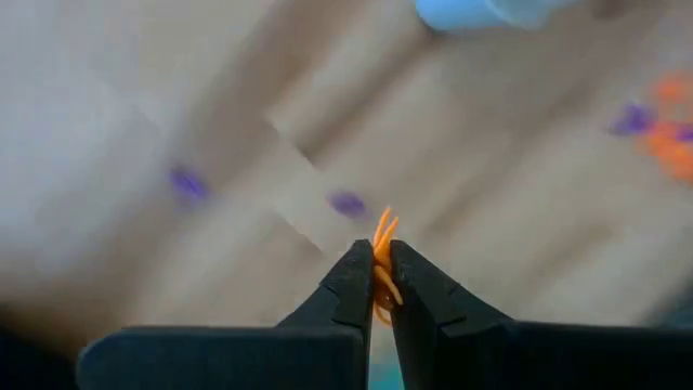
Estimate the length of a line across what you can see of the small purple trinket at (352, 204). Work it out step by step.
Real size ≈ 2.3 cm
Opposite edges: (331, 204), (364, 204)
Size in the image = 364 - 331 = 33 px
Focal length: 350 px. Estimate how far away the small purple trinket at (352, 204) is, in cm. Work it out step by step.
Depth = focal length × real size / size in the image = 350 × 2.3 / 33 = 24.4 cm
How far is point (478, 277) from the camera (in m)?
0.28
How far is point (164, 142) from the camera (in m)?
0.21
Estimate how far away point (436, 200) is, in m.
0.25
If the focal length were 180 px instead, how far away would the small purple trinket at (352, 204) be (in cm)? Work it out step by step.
Depth = focal length × real size / size in the image = 180 × 2.3 / 33 = 12.5 cm
